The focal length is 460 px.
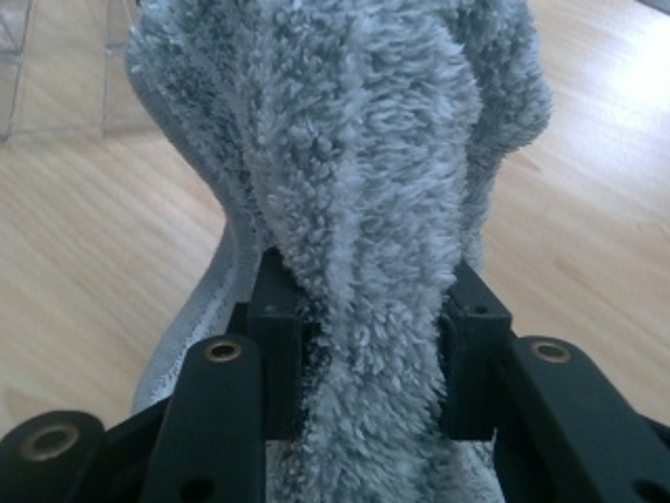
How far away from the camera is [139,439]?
0.064 metres

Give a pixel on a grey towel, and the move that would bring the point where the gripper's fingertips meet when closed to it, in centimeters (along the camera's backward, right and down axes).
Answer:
(356,158), offset (3.6, -0.1, -2.2)

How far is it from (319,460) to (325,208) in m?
0.045

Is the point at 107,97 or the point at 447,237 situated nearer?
the point at 447,237

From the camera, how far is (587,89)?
32.9cm

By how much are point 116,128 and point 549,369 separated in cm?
28.3

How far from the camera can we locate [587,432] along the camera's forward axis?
0.181 feet

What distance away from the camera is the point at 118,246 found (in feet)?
0.788

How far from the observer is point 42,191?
0.252 meters

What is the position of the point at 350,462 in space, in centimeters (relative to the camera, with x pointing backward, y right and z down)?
(-8.1, 0.3, 3.8)

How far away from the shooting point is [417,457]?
8.3cm

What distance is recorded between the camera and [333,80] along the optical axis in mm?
74

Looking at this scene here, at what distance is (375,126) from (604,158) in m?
0.282

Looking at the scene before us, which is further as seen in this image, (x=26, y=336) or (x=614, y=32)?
(x=614, y=32)

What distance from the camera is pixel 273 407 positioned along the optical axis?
7.7 cm

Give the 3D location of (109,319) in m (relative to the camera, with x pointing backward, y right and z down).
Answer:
(-0.222, -0.112, 0.034)

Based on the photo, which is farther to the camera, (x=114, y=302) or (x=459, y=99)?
(x=114, y=302)

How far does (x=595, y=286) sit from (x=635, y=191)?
79 millimetres
